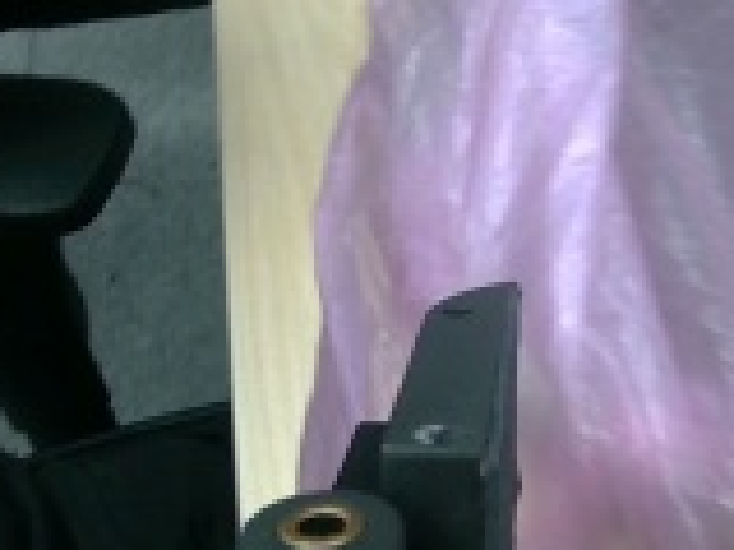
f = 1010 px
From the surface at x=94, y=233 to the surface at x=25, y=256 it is 92.5 cm.
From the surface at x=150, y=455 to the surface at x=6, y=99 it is 18.9 cm.
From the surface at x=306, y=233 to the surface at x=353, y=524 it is 37.1 cm.
